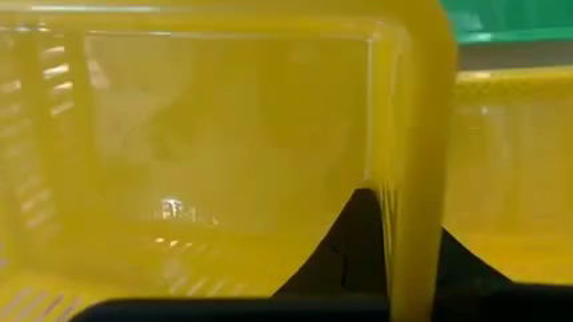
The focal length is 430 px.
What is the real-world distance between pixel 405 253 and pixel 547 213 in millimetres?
232

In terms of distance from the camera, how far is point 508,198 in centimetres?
25.3

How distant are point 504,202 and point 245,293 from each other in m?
0.175

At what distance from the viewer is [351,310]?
0.113ft

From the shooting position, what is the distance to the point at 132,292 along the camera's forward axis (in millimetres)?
171

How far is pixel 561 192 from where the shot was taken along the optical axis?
24.4 cm

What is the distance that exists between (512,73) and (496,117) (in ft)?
0.180

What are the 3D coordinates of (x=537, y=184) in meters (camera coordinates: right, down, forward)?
(0.151, 0.014, 0.248)

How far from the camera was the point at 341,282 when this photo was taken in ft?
0.200

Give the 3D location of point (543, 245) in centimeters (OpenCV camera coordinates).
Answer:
(15.0, 5.0, 24.3)

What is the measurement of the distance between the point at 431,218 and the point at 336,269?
0.052 ft

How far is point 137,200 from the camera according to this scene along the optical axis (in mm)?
184

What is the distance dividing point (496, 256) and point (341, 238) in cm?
20.0

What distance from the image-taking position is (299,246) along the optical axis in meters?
0.173

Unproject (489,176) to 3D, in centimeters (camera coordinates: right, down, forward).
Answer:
(12.4, 0.9, 25.5)

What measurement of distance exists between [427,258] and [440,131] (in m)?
0.019

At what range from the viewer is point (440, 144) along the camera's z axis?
0.058m

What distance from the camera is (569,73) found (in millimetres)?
194
